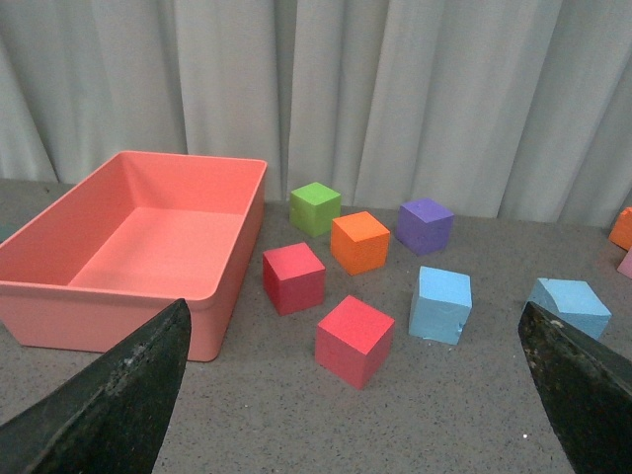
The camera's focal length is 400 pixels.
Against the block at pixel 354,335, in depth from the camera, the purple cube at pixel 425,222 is farther.
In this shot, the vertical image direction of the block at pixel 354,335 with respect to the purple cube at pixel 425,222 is down.
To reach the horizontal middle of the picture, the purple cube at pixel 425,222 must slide left.
